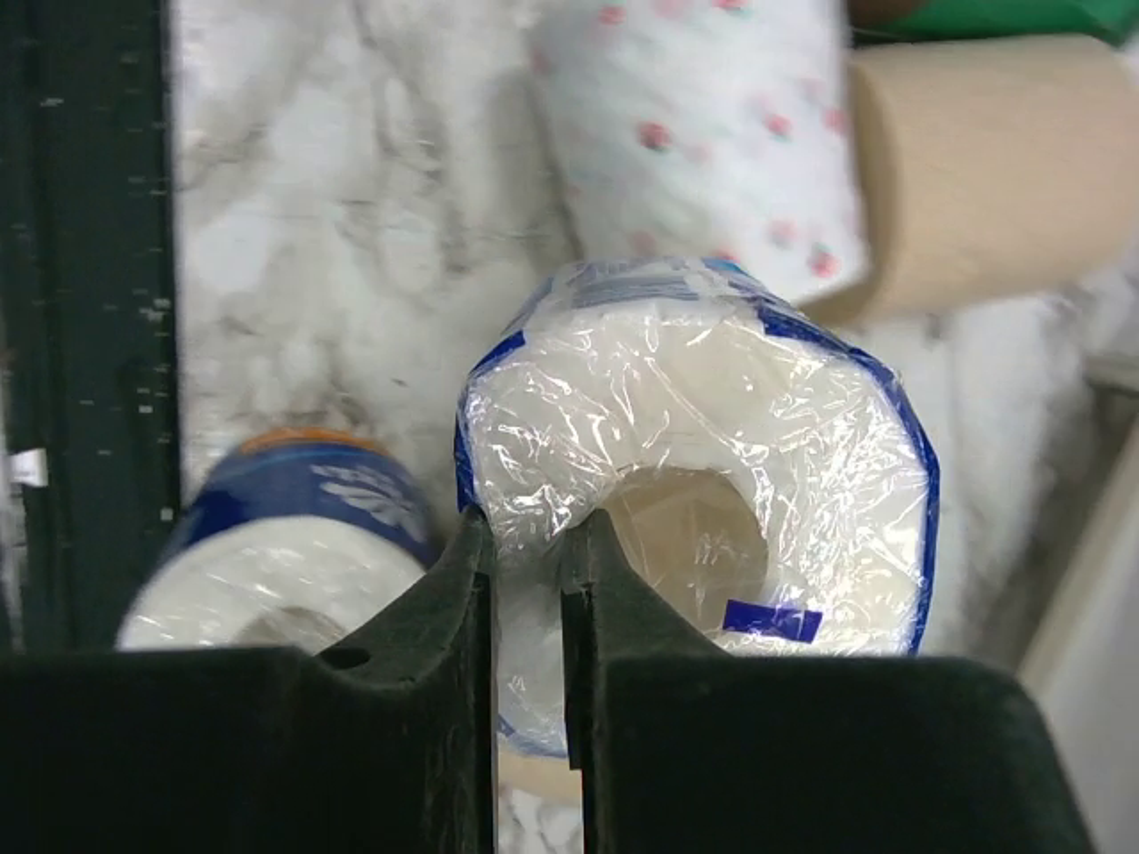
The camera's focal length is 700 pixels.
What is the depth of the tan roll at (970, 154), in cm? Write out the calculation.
Real span ≈ 9.7 cm
Edges: (963, 42), (979, 300)
Apparent span = √((979 − 963)² + (300 − 42)²) = 258 px
Distance = focal length × real span ÷ apparent span = 700 × 9.7 ÷ 258 = 26.3 cm
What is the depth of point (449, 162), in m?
0.298
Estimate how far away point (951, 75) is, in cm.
25.1
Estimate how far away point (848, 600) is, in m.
0.143
